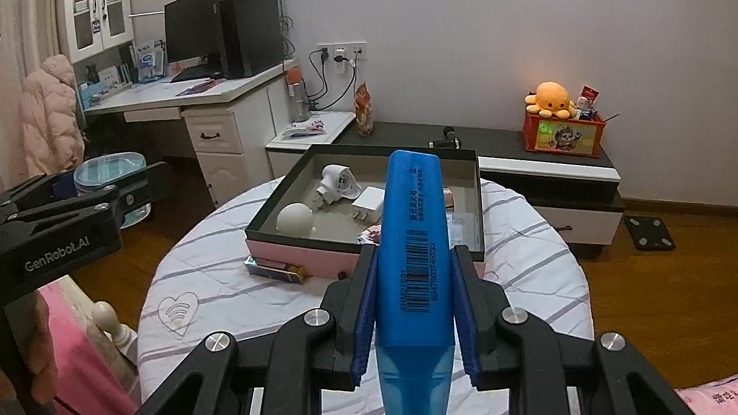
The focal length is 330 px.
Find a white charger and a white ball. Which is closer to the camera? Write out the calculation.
White charger: pixel (373, 205), depth ≈ 44.8 cm
White ball: pixel (295, 220), depth ≈ 36.9 cm
Compare the depths: 36.9 < 44.8
Closer to the camera: white ball
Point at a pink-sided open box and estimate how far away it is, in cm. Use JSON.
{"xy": [290, 253], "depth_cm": 35.8}
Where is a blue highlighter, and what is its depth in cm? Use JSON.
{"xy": [416, 262], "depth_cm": 10.4}
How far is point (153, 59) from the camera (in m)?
1.611
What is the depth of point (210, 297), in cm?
32.8
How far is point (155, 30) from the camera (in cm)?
157.1
